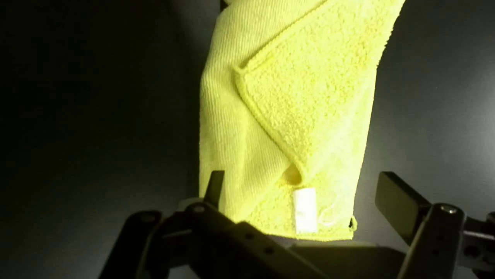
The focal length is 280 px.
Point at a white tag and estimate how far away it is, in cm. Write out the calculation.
Location: (304, 210)
Endpoints: (303, 187), (305, 233)
Span in the image = sqrt((305 - 303)**2 + (233 - 187)**2) = 46 px
Actual span ~ 3.8 cm
Depth = focal length * actual span / span in the image = 280 * 3.8 / 46 = 23.1 cm
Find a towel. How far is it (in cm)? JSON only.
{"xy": [301, 100], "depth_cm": 21.1}
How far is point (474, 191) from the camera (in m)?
0.273
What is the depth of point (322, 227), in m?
0.233
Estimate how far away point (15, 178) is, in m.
0.200
